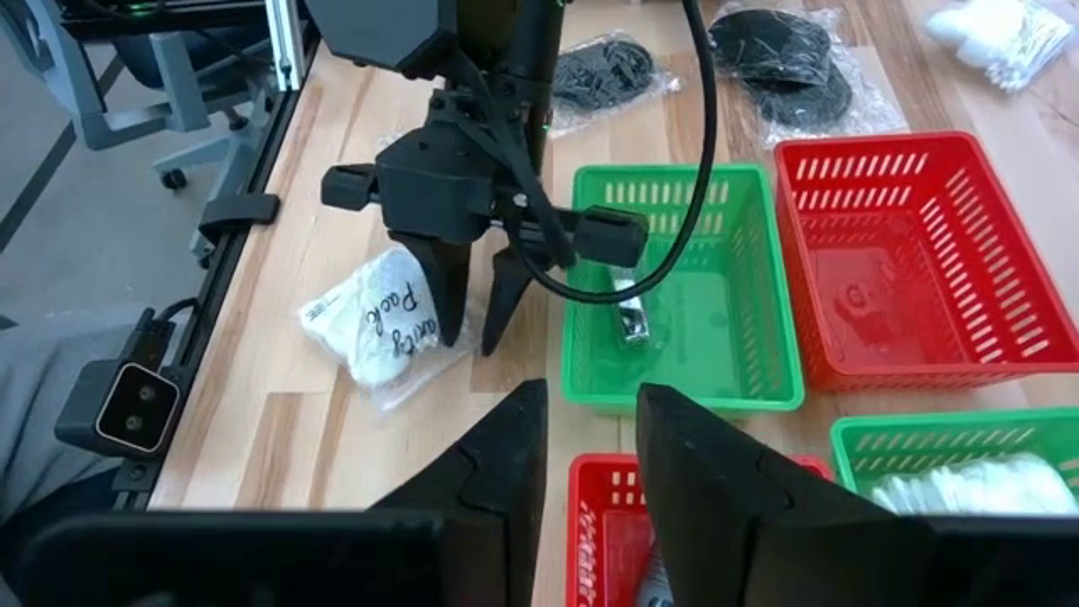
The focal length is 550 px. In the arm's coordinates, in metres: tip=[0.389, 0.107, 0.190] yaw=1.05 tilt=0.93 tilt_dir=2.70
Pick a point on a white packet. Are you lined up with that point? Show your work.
White packet: at (375, 317)
Where the gripper would land, going straight down: (603, 549)
Error right in the picture: about -0.132 m
Error up in the picture: about 0.130 m
Picture right, in the arm's axes = (cos(yaw), sin(yaw)) = (cos(1.05), sin(1.05)) = (0.498, 0.867)
Picture up, in the arm's axes = (-sin(yaw), cos(yaw)) = (-0.867, 0.498)
Move = error right * picture right + error up * picture up = -0.132 * (0.498, 0.867) + 0.130 * (-0.867, 0.498) = (-0.178, -0.050) m
Goal = tip + move = (0.389, 0.107) + (-0.178, -0.050) = (0.211, 0.057) m
Length of the move = sqrt((-0.178)^2 + (-0.050)^2) = 0.185 m
Lined up (within 0.02 m)? 0.185 >= 0.02, so no
